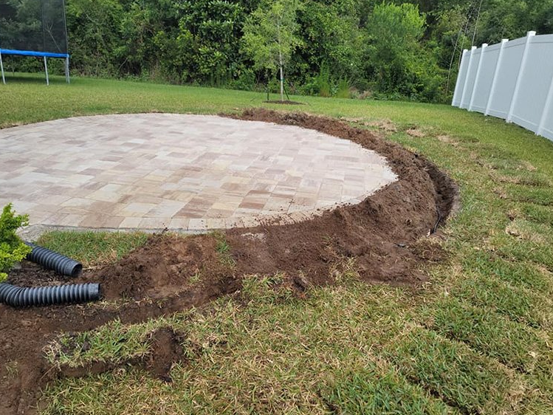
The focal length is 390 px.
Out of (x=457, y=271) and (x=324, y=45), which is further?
(x=324, y=45)

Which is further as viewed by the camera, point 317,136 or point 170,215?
point 317,136

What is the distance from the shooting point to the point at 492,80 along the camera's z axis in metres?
9.95

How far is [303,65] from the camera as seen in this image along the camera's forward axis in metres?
17.0

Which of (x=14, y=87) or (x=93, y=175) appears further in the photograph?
(x=14, y=87)

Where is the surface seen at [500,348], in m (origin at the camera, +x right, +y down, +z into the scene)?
(1.00, 0.63, 1.76)

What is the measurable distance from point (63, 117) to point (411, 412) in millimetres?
7131

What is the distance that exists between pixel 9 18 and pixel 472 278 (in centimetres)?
1441

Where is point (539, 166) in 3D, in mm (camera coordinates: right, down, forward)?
(3213, -500, 4857)

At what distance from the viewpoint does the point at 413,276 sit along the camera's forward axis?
2.35 meters

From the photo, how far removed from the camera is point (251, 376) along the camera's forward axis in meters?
1.58

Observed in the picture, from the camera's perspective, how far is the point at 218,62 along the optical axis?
16.6 meters

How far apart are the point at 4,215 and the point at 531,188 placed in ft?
14.6

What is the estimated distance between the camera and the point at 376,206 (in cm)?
316

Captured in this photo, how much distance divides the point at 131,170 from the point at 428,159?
3584 millimetres

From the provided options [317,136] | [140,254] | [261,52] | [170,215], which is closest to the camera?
[140,254]

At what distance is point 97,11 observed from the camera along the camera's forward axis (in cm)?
1786

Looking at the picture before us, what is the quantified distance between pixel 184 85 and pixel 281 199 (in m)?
15.2

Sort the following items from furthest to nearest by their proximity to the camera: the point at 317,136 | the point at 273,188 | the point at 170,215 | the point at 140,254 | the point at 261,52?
the point at 261,52, the point at 317,136, the point at 273,188, the point at 170,215, the point at 140,254

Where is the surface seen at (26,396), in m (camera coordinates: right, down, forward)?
(-0.94, 0.71, 1.47)

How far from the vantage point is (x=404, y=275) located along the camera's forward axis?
7.75ft

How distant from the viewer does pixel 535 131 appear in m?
7.14

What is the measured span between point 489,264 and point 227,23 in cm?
1607
